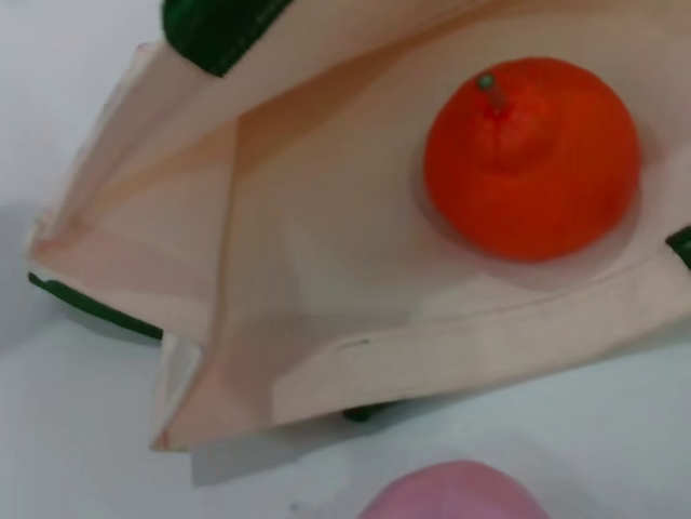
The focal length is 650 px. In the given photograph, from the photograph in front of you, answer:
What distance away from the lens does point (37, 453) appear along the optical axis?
280mm

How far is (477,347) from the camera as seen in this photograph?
26.2 centimetres

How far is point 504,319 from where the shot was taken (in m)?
0.27

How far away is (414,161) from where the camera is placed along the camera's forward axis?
0.32 meters

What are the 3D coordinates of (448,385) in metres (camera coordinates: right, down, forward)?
(0.037, 0.049, 0.255)

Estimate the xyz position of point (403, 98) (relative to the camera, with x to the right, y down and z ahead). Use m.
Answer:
(0.027, -0.085, 0.344)

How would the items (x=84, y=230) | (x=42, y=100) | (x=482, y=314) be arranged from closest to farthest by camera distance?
(x=84, y=230) < (x=482, y=314) < (x=42, y=100)

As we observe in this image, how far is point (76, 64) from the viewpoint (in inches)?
16.95

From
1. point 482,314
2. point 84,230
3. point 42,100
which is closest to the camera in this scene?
point 84,230

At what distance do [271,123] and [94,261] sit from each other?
0.550ft

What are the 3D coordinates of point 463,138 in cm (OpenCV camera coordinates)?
(4.4, -4.8, 25.9)

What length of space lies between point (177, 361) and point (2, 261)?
0.15 metres

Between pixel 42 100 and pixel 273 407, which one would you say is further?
pixel 42 100

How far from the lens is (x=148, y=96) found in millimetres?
189

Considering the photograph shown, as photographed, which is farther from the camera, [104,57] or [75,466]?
[104,57]

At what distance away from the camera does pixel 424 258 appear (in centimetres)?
28.9

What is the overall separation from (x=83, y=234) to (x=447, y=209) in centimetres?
14.5

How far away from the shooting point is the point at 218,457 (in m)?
0.26

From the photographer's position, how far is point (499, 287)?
0.901 ft

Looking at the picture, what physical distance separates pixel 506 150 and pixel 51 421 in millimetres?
223

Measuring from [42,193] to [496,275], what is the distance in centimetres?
25.3

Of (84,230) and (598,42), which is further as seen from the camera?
(598,42)
